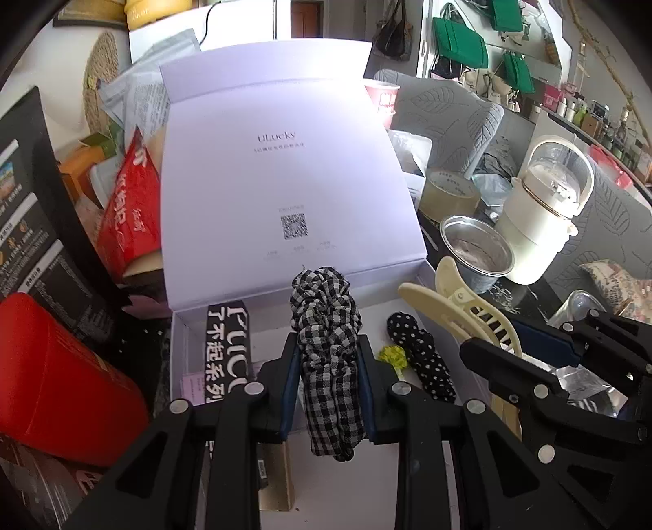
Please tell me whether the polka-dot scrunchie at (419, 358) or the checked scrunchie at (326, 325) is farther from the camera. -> polka-dot scrunchie
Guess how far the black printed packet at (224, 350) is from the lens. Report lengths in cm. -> 13.4
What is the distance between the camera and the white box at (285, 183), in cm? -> 19.3
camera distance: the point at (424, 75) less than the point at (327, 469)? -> no
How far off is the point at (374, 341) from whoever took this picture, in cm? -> 21.7
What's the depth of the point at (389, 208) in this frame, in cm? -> 20.8
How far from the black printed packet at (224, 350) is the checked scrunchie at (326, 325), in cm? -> 6.8
